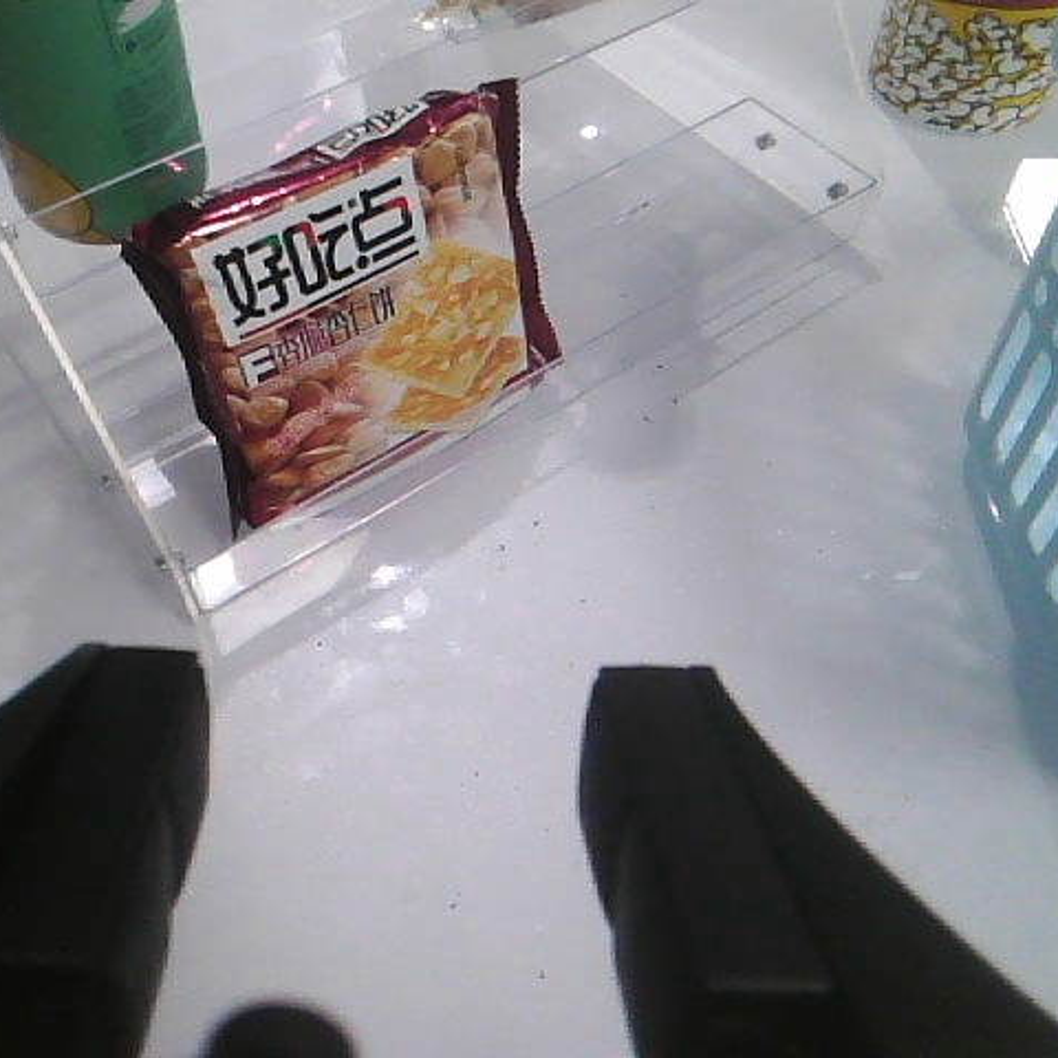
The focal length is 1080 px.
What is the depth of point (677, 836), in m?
0.085
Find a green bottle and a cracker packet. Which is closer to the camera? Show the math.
Green bottle: pixel (82, 82), depth ≈ 31.5 cm
Cracker packet: pixel (347, 296), depth ≈ 36.0 cm
Comparison: 31.5 < 36.0
Answer: green bottle
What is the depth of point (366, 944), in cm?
32.6
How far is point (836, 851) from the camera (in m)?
0.083
